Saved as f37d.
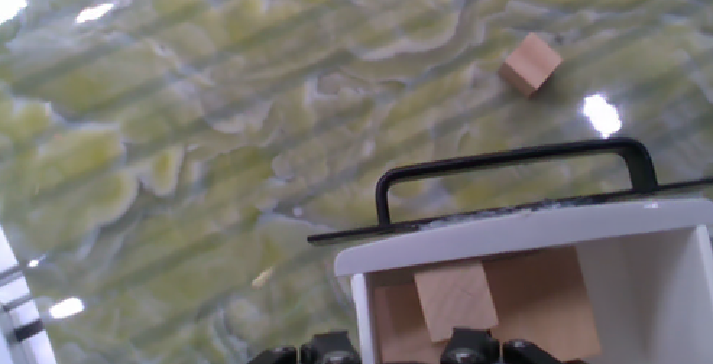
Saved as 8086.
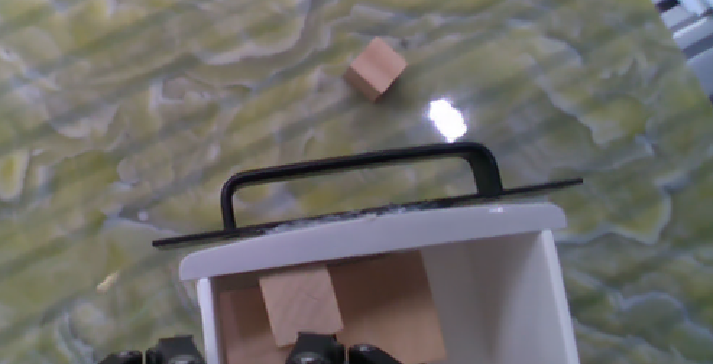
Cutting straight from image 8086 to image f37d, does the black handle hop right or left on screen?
right

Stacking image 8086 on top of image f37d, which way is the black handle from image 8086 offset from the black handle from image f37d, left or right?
left

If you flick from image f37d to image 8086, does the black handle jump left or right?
left

